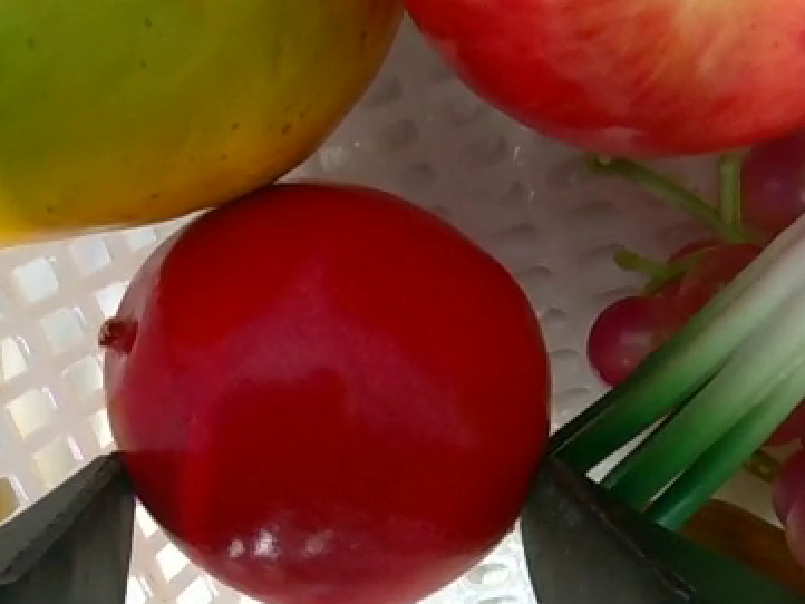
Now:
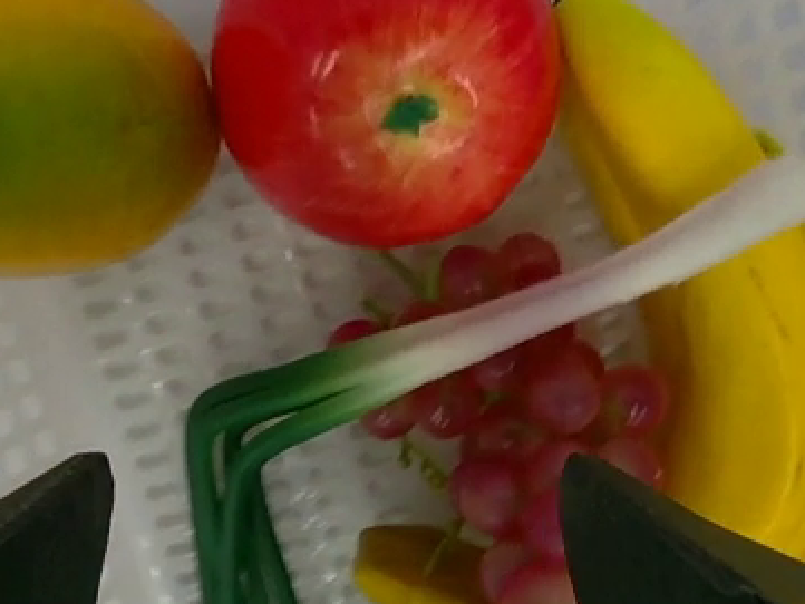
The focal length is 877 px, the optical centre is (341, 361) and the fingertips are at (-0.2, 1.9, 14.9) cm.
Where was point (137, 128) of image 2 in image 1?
out of view
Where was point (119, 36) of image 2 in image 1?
out of view
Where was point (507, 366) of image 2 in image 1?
out of view
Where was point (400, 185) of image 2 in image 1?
[694, 69]
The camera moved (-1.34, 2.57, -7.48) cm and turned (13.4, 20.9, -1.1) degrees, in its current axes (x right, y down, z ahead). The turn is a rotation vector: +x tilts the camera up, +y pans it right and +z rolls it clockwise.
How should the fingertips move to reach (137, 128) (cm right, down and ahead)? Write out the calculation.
Same point in image 1: out of view, so can't triangulate
Estimated depth ≈ 17.4 cm
Right of the camera = (x − centre x) × depth ÷ focal length = (137 − 341) × 17.4 ÷ 877 = -4.0 cm
Down from the camera = (y − centre y) × depth ÷ focal length = (128 − 361) × 17.4 ÷ 877 = -4.6 cm
From the fingertips = (right, down, depth) − fingertips = (-4.0, -4.6, 17.4) − (-0.2, 1.9, 14.9) = (-3.8, -6.5, 2.5) cm
Is that point where the fingertips would close? no
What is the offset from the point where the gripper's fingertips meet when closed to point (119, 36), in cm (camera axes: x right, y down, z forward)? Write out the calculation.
Same point in image 1: out of view, so can't triangulate
Estimated depth ≈ 17.5 cm
Right of the camera = (x − centre x) × depth ÷ focal length = (119 − 341) × 17.5 ÷ 877 = -4.4 cm
Down from the camera = (y − centre y) × depth ÷ focal length = (36 − 361) × 17.5 ÷ 877 = -6.5 cm
From the fingertips = (right, down, depth) − fingertips = (-4.4, -6.5, 17.5) − (-0.2, 1.9, 14.9) = (-4.2, -8.4, 2.6) cm
Is that point where the fingertips would close? no
